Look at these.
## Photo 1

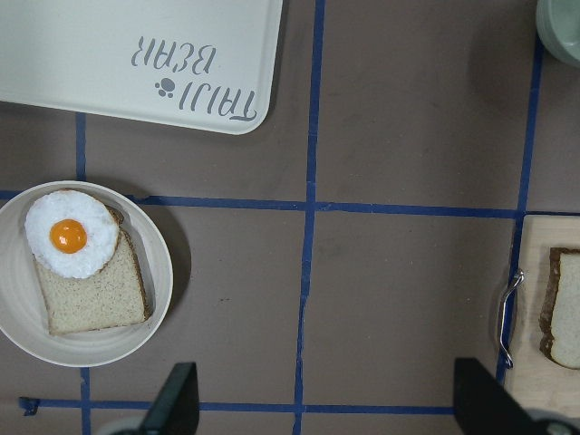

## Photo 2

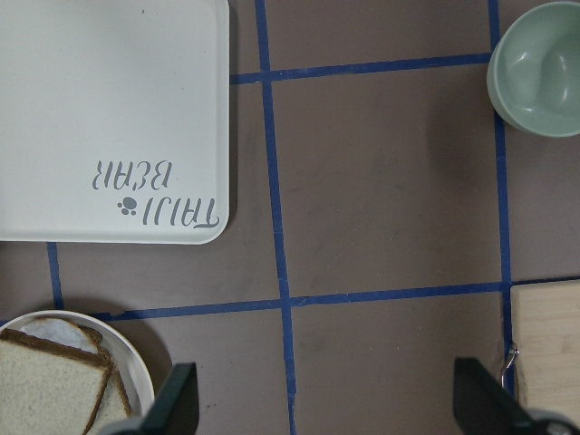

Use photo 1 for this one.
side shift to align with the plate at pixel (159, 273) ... left: 15.6 centimeters
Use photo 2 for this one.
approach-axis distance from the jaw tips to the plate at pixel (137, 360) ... 28.3 centimeters
